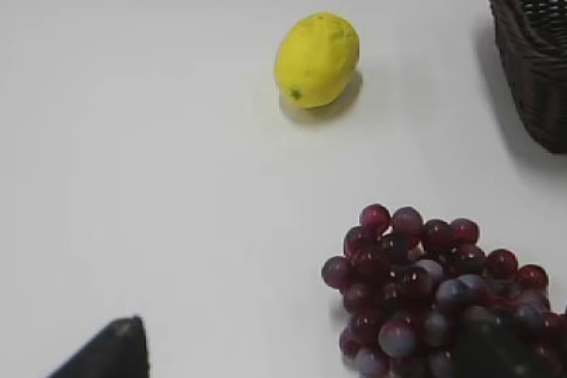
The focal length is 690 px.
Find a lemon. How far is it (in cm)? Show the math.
Position in the image: (319, 59)
Opposite edges: (311, 109), (323, 12)
Apparent span = √((323 - 311)² + (109 - 12)²) = 98 px
Real span ≈ 6.7 cm
Distance from the camera = focal length × real span / apparent span = 690 × 6.7 / 98 = 47.2 cm
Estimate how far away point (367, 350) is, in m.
0.329
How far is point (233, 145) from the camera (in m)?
0.478
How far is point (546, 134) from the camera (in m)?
0.428
